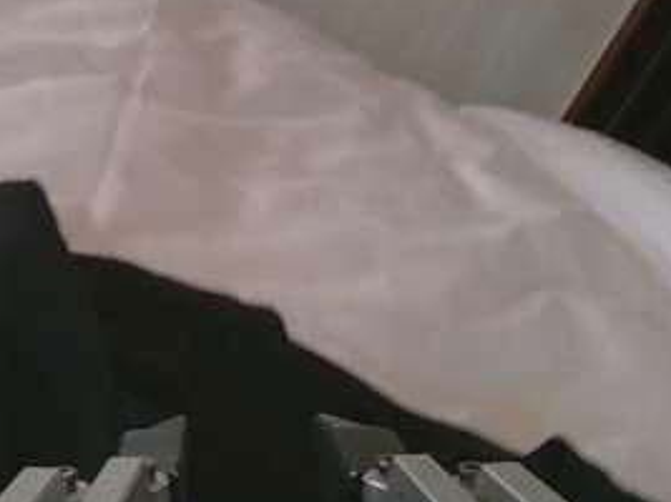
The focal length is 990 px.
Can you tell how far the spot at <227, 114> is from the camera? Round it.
78 centimetres

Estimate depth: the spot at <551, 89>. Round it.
378 centimetres

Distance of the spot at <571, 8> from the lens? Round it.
367 centimetres

